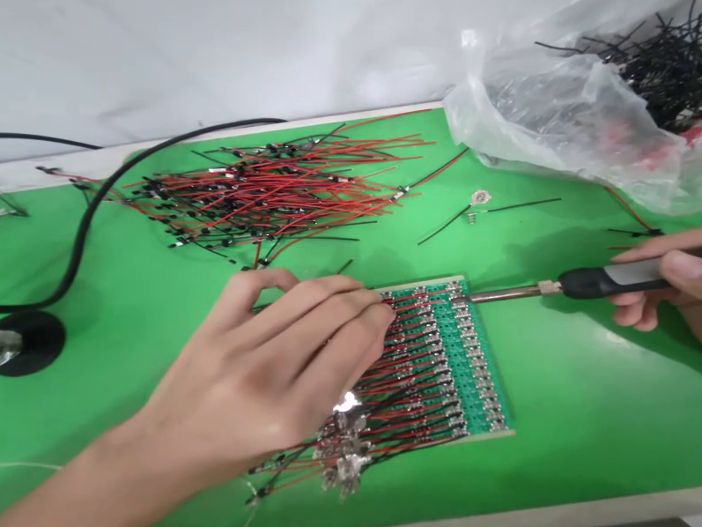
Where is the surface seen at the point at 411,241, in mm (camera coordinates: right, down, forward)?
(44, -22, 200)

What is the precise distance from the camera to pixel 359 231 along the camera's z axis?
20.9cm

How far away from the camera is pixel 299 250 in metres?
0.217

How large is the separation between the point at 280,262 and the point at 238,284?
8.4cm

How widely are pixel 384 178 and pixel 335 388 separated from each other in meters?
0.180

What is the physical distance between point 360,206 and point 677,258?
18.1 cm

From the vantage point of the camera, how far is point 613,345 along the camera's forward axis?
162 mm

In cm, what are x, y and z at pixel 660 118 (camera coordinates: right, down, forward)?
(21.6, -13.5, 15.3)

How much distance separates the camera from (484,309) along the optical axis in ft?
0.605

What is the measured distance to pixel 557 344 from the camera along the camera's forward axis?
0.170 m

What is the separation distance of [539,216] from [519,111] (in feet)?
0.300

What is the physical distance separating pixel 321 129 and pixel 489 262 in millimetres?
188

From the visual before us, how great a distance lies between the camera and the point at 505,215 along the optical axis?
7.38 inches

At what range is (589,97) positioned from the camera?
128mm

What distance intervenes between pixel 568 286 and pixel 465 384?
101mm

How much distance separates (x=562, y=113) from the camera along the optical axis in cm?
13.5

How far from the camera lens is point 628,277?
0.120m

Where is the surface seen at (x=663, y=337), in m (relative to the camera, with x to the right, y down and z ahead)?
(0.204, 0.066, 0.156)
